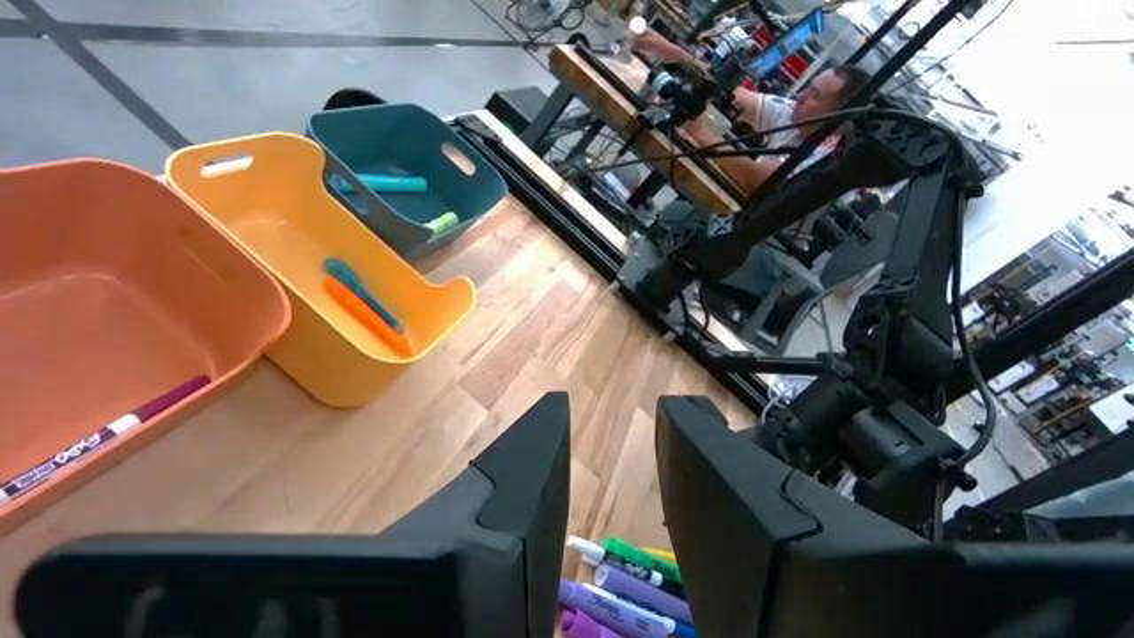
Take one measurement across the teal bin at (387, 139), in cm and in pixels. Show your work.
Actual span ≈ 18.2 cm
Edge pixels: (336, 110), (464, 228)
Apparent span = √((464 − 336)² + (228 − 110)²) = 174 px
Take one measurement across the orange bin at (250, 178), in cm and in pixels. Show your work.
Actual span ≈ 22.0 cm
Edge pixels: (180, 150), (415, 361)
Apparent span = √((415 − 180)² + (361 − 150)²) = 316 px
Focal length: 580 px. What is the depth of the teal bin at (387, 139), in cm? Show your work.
Depth = focal length × actual span ÷ apparent span = 580 × 18.2 ÷ 174 = 60.7 cm
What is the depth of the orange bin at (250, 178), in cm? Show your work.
Depth = focal length × actual span ÷ apparent span = 580 × 22.0 ÷ 316 = 40.4 cm
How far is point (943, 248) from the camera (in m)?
0.485
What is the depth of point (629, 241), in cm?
98.1
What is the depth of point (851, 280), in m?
1.797
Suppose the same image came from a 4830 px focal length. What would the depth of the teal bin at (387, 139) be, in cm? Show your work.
Depth = focal length × actual span ÷ apparent span = 4830 × 18.2 ÷ 174 = 505.2 cm
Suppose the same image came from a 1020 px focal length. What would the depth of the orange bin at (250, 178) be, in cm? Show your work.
Depth = focal length × actual span ÷ apparent span = 1020 × 22.0 ÷ 316 = 71.0 cm
